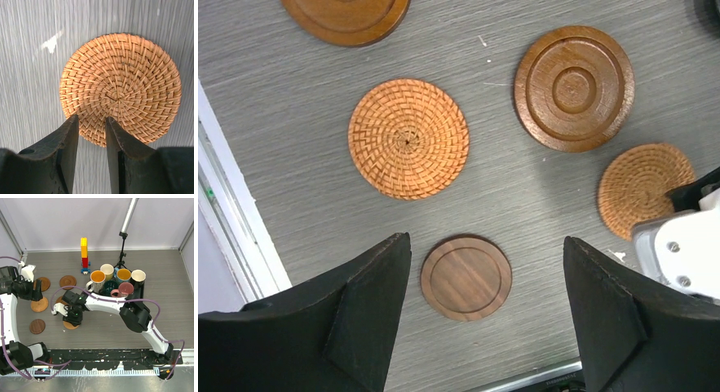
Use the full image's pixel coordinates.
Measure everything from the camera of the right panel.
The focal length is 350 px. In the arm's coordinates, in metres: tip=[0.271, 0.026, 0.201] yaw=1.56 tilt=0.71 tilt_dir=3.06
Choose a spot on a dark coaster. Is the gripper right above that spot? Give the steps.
Dark coaster: pixel (466, 277)
Where the gripper would land: (477, 184)
Gap right in the picture ≈ -0.012 m
Gap up in the picture ≈ -0.091 m
Picture right, in the arm's axes = (cos(yaw), sin(yaw)) = (cos(1.56), sin(1.56)) = (0.011, 1.000)
Picture up, in the arm's axes = (-sin(yaw), cos(yaw)) = (-1.000, 0.011)
Move = gap right · picture right + gap up · picture up = -0.012 · (0.011, 1.000) + (-0.091) · (-1.000, 0.011) = (0.091, -0.013) m
Goal = tip + move = (0.271, 0.026) + (0.091, -0.013) = (0.362, 0.013) m
Distance to move = √(0.091² + (-0.013)²) = 0.092 m
Lined up (within 0.02 m)? 0.092 ≥ 0.02, so no
